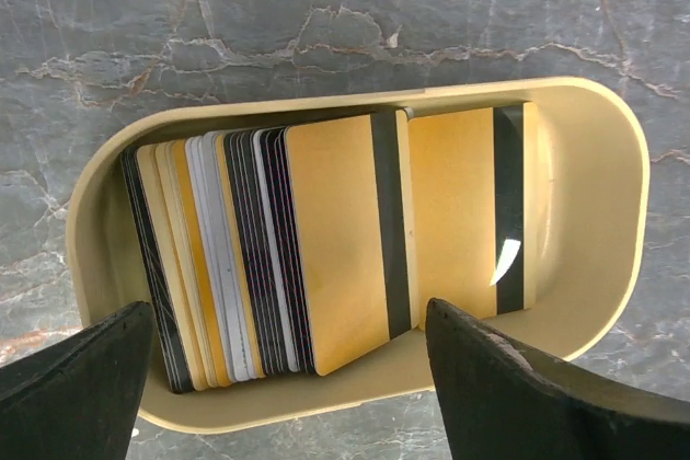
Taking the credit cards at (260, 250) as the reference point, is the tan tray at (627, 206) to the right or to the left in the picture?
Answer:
right
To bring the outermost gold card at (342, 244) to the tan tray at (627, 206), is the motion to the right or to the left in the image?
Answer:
right
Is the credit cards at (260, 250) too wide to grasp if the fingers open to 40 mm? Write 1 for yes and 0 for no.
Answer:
1
